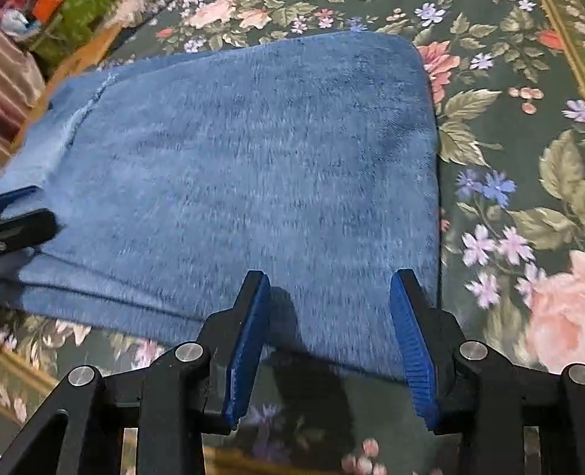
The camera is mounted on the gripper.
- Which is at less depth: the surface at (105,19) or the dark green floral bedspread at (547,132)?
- Looks like the dark green floral bedspread at (547,132).
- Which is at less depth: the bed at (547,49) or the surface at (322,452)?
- Looks like the surface at (322,452).
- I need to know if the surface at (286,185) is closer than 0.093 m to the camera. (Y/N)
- N
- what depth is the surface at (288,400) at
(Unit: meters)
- The surface at (288,400) sits about 0.121 m away.
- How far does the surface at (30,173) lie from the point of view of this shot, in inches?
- I'd estimate 9.6 in.
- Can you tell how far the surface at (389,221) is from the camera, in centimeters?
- I'd estimate 14.0 cm.
